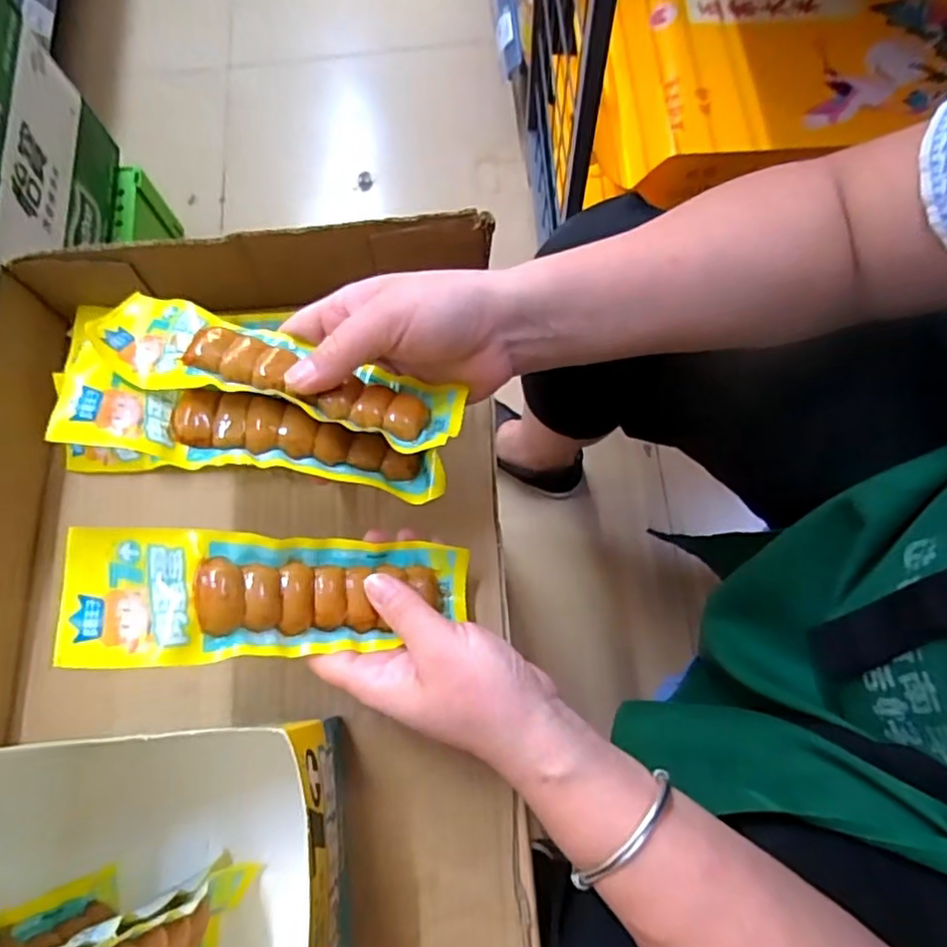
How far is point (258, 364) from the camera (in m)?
0.290
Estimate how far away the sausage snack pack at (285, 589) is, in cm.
29.3
